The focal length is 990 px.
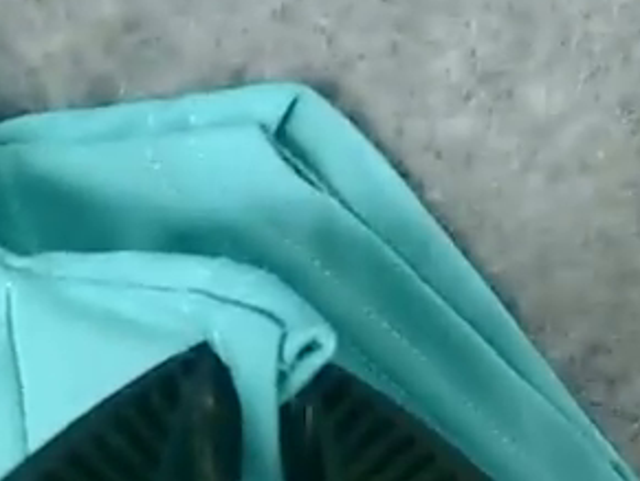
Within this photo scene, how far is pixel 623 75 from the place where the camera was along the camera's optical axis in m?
0.156

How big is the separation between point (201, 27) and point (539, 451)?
8.8 cm

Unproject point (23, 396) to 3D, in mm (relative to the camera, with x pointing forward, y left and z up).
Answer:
(148, 44, -23)

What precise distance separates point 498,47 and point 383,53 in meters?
0.018

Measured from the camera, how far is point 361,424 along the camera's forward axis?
0.388ft

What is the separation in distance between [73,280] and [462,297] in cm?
6.0

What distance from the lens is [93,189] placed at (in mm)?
141

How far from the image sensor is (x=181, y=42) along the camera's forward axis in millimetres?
145

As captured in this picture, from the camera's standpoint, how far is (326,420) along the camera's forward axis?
12.0 centimetres

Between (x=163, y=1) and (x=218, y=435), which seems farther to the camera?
(x=163, y=1)

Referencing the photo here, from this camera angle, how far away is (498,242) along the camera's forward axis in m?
0.163

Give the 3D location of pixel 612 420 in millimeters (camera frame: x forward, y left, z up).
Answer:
(179, -53, -32)

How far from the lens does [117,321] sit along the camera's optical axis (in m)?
0.142

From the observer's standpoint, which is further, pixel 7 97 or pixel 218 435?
pixel 7 97

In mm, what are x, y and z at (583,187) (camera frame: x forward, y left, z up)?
(162, -43, 9)

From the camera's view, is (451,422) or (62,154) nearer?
(62,154)

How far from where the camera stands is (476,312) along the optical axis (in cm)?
15.9

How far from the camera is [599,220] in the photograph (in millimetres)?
165

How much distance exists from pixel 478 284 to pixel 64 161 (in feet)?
0.219

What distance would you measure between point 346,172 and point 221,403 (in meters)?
0.042

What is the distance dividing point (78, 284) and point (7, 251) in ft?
0.039
